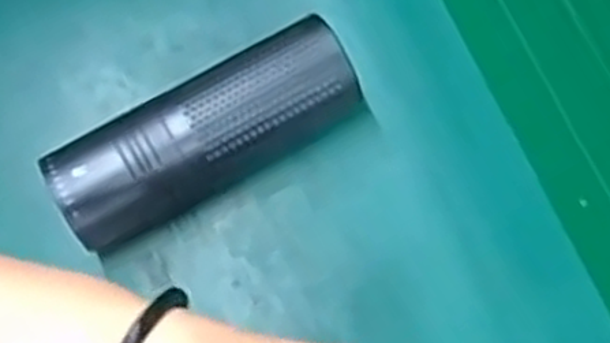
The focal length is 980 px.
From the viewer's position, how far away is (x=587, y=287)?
0.544 metres

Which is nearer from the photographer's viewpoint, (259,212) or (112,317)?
(112,317)

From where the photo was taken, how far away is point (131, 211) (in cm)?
50.1

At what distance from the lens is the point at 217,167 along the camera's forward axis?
50.4 centimetres

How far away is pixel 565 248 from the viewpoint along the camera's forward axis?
1.817ft

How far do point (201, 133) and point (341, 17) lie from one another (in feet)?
0.424

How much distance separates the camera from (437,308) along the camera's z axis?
0.540 meters

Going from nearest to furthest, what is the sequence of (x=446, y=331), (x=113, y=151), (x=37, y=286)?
(x=37, y=286)
(x=113, y=151)
(x=446, y=331)

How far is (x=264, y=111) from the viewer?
19.68 inches

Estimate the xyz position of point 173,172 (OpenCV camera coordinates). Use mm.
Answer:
(-67, 1, 497)

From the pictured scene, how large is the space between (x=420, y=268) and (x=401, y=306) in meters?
0.024

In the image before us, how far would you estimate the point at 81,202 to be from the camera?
48.7cm

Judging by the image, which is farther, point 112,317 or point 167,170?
point 167,170

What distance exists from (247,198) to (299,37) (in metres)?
0.094

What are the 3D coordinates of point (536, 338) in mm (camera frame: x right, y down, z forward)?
(128, 92, 543)

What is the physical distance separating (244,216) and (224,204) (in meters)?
0.013

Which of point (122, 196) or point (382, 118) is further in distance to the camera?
point (382, 118)

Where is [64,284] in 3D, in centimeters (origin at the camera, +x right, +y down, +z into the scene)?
(-8.3, 3.9, 34.1)

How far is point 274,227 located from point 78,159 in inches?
4.44

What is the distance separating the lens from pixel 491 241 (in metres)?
0.557

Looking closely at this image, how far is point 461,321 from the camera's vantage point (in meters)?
0.542

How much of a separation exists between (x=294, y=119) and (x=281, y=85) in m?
0.019

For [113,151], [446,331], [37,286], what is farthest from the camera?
[446,331]
